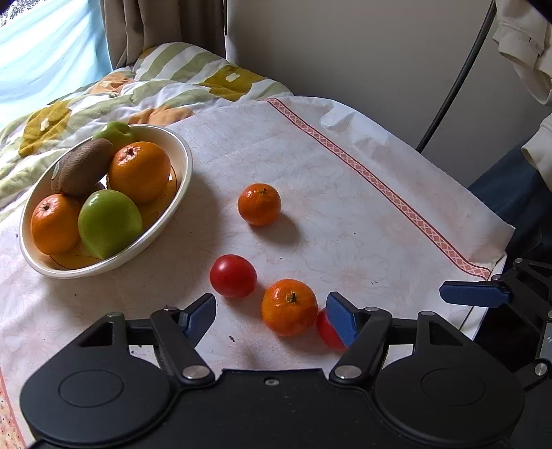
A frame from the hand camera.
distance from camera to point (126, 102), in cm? I'd say 61.2cm.
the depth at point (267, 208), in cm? Looks like 20.8cm.
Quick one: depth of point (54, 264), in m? 0.165m or so.
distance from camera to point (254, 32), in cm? It's 89.1cm away.
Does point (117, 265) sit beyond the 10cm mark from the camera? Yes.
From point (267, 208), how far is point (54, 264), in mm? Best guess: 198mm.
